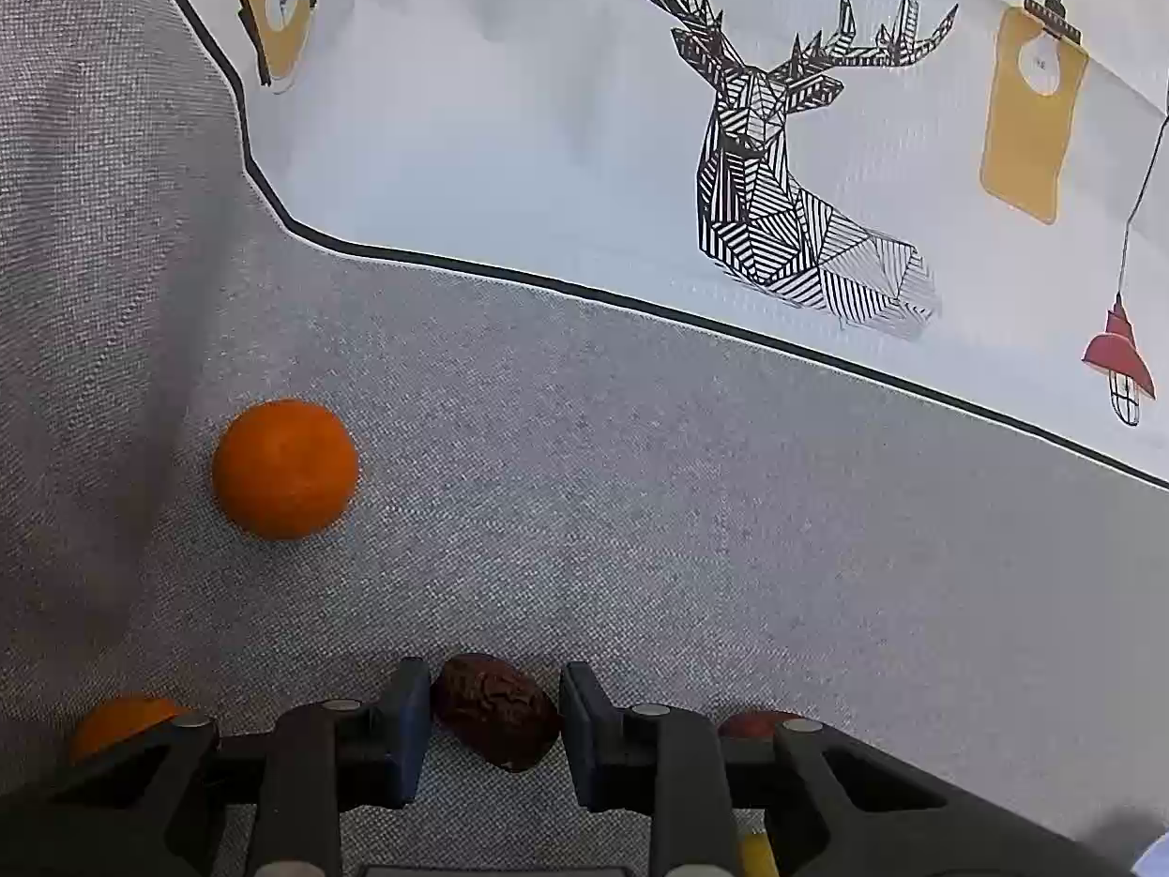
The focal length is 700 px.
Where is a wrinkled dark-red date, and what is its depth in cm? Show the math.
Position in the image: (496, 712)
Edges: (439, 673), (551, 747)
Size in the image = √((551 − 439)² + (747 − 673)²) = 134 px
Real size ≈ 3.0 cm
Depth = focal length × real size / size in the image = 700 × 3.0 / 134 = 15.7 cm
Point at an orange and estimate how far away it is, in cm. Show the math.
Position in the image: (286, 468)
Edges: (285, 399), (285, 540)
Size in the image = 540 − 399 = 141 px
Real size ≈ 3.7 cm
Depth = focal length × real size / size in the image = 700 × 3.7 / 141 = 18.4 cm
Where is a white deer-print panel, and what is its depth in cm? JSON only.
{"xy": [706, 69], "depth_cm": 25.7}
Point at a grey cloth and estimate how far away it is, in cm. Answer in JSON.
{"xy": [706, 480], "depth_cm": 21.7}
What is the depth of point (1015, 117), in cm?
24.3
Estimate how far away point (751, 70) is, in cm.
25.6
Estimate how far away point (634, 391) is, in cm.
22.6
